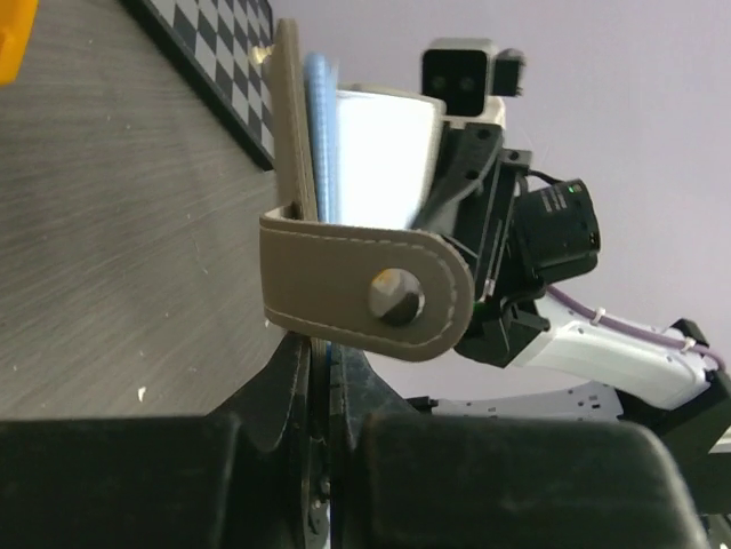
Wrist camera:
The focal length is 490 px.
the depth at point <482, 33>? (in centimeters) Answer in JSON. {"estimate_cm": 71.4}
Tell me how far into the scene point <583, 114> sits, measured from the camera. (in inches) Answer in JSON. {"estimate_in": 28.7}
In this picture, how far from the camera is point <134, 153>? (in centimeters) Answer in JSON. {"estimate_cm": 37.2}
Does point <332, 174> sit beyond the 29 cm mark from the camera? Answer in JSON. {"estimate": false}
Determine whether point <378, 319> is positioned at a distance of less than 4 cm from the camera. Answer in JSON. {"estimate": false}
